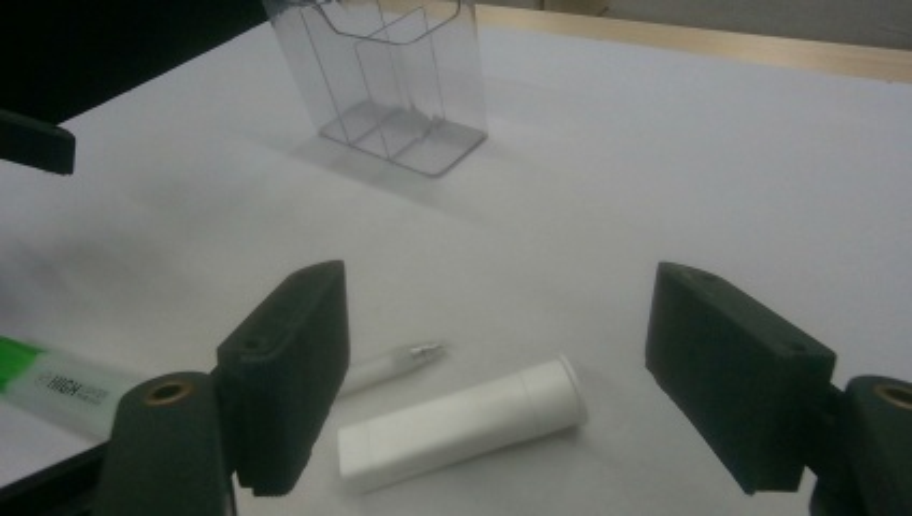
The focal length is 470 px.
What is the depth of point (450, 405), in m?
0.17
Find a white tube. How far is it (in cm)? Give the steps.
Position in the image: (463, 424)
Edges: (339, 465), (577, 389)
Size in the image = sqrt((577 - 339)**2 + (465 - 389)**2) = 250 px
Actual size ~ 8.7 cm
Distance from the camera = focal length * actual size / size in the image = 470 * 8.7 / 250 = 16.4 cm
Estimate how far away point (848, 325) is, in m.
0.19
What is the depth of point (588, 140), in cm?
30.3
